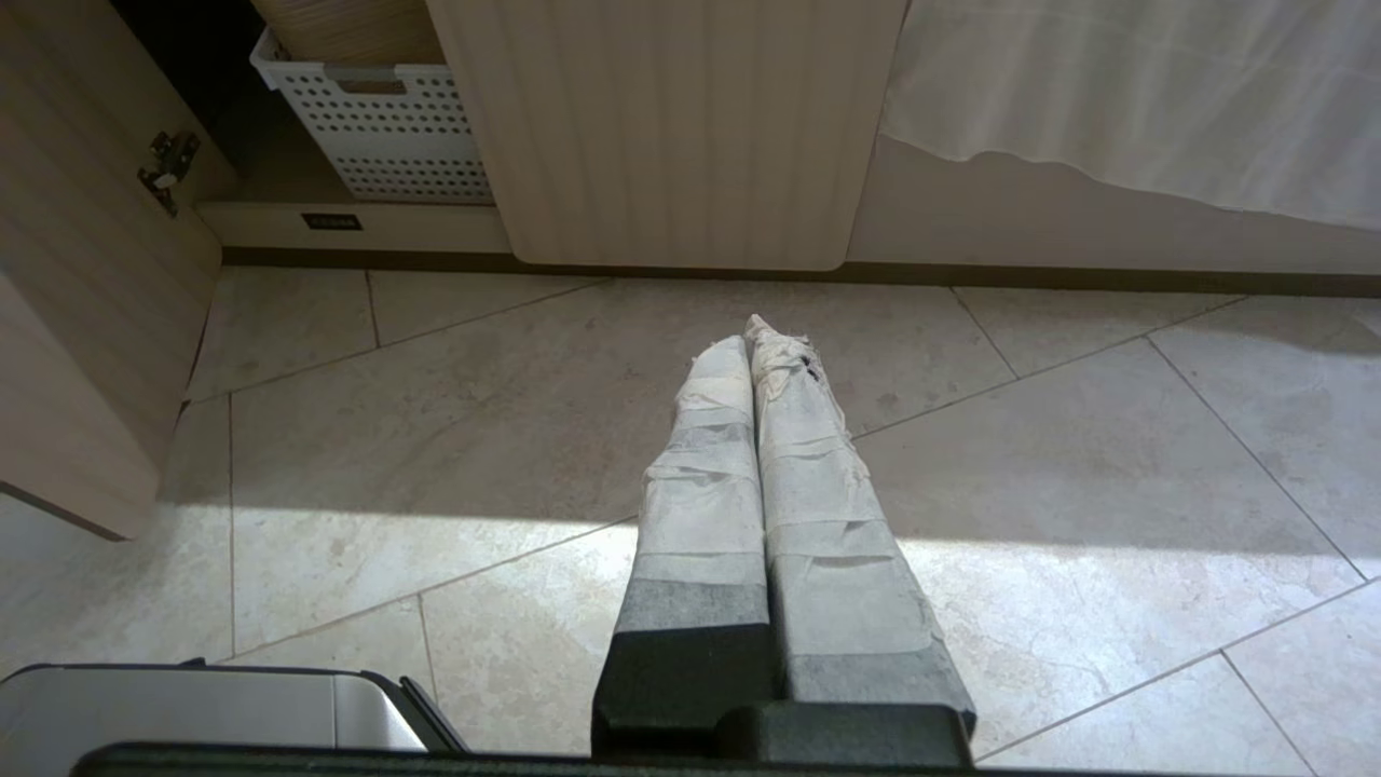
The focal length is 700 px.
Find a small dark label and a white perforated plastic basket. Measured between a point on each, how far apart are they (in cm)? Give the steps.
Small dark label: at (318, 219), depth ≈ 88.2 cm
White perforated plastic basket: at (395, 141), depth ≈ 84.2 cm
Difference across the image ≈ 14.2 cm
Depth difference = 88.2 - 84.2 = 4.0 cm
Total distance = √(difference across the image² + depth difference²) = √(14.2² + 4.0²) = 14.8 cm
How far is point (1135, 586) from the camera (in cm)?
70.6
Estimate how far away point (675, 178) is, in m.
0.761
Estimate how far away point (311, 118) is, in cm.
81.9
